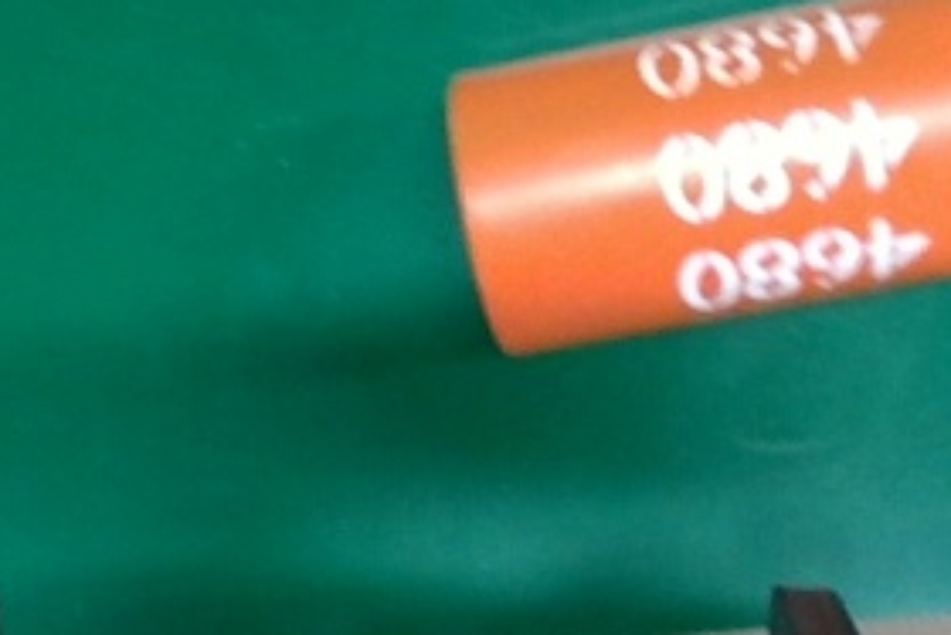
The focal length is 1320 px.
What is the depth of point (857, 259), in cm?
18.5
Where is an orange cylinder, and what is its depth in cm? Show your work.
Location: (823, 151)
Opposite edges: (719, 24), (773, 307)
Size in pixels = sqrt((773 - 719)^2 + (307 - 24)^2) = 288 px
Real size: about 4.2 cm
Depth = focal length * real size / size in pixels = 1320 * 4.2 / 288 = 19.2 cm
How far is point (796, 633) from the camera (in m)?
0.135
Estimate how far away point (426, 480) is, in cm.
22.7
